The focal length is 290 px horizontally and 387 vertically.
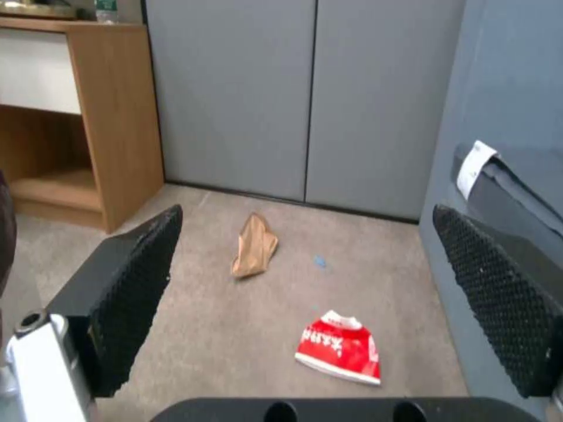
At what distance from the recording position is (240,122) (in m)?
1.055

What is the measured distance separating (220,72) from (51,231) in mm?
657

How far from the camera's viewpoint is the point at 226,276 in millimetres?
784

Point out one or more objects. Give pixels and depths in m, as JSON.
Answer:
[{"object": "tan paper bag", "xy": [253, 252], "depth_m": 0.832}]

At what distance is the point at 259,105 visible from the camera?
1023 millimetres

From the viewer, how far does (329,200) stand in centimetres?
109.2

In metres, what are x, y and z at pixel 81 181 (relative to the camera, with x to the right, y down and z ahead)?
(-0.700, -0.053, 0.997)

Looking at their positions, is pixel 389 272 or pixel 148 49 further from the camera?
pixel 148 49

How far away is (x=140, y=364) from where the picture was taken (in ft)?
1.870

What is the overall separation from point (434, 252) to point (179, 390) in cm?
68.6

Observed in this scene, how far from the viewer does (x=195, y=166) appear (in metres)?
1.148

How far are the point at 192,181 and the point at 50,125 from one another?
0.536m

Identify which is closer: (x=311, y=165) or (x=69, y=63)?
(x=69, y=63)

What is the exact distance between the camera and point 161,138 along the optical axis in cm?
113.2

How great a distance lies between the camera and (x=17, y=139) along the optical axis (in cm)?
97.3

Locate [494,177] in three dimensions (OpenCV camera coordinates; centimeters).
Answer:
(39.1, -3.4, 53.0)

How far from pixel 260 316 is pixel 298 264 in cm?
20.2

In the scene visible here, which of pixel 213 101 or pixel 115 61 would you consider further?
pixel 213 101
